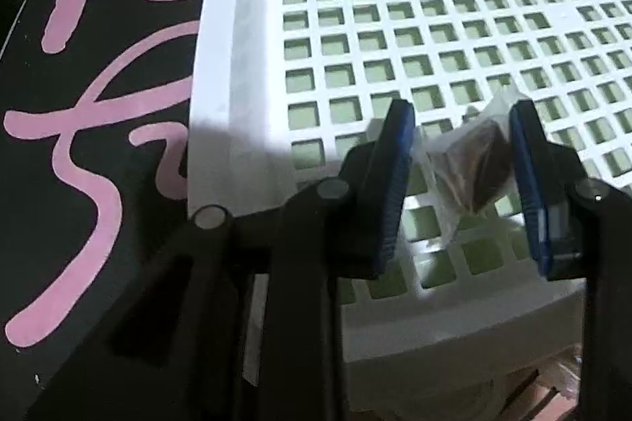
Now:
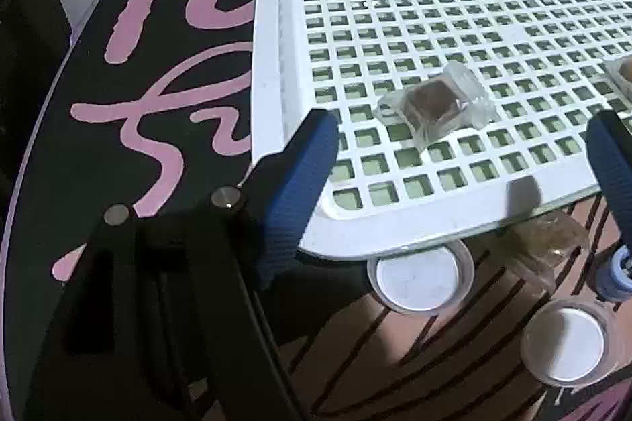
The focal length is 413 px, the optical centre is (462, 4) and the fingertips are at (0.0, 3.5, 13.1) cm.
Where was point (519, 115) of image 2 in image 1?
[576, 149]
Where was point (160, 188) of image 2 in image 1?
[96, 242]
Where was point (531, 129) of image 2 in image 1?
[591, 171]
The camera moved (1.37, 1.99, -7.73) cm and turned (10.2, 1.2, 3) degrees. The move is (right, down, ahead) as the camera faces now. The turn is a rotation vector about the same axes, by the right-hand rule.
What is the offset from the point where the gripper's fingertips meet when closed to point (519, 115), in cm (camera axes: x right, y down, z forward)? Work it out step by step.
Match in image 1: (576, 149)
Lens distortion: noticeable, but triangulation still works here
Without the rotation = (576, 149) rotated by (-10.2, -1.2, -3) degrees = (586, 230)
Shift in y = 230 − 115 = 115 px
Pixels from centre = 230 − 4 = 226 px
Depth = (focal length × move down − pixels from centre × move ahead) / shift = (413 × 1.99 − 226 × (-7.73)) / 115 = (821.87 − (-1746.98)) / 115 = 2568.85 / 115 = 22.3 cm
Right of the camera ≈ 3.2 cm
Down from the camera ≈ 6.2 cm
From the fingertips = (right, down, depth) − fingertips = (3.2, 6.2, 22.3) − (0.0, 3.5, 13.1) = (3.2, 2.7, 9.2) cm
Between the fingers? no
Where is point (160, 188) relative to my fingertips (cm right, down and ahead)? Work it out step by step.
Match in image 1: (96, 242)
Lens distortion: too large to triangulate
Depth ≈ 14.5 cm
Right of the camera ≈ -14.6 cm
Down from the camera ≈ 8.9 cm
From the fingertips = (right, down, depth) − fingertips = (-14.6, 8.9, 14.5) − (0.0, 3.5, 13.1) = (-14.6, 5.4, 1.4) cm
Between the fingers? no
